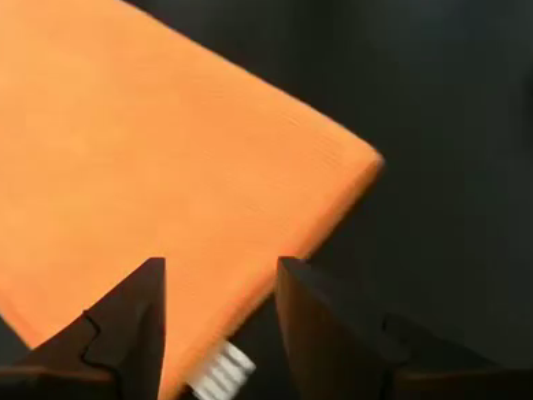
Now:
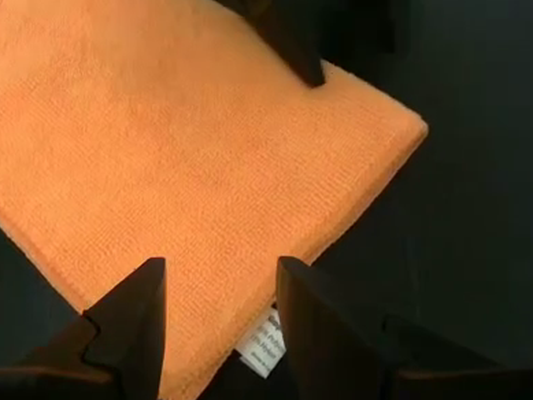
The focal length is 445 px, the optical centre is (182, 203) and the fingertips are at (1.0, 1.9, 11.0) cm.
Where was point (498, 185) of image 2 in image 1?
[451, 220]
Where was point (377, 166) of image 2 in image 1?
[337, 190]
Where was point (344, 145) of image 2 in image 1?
[304, 169]
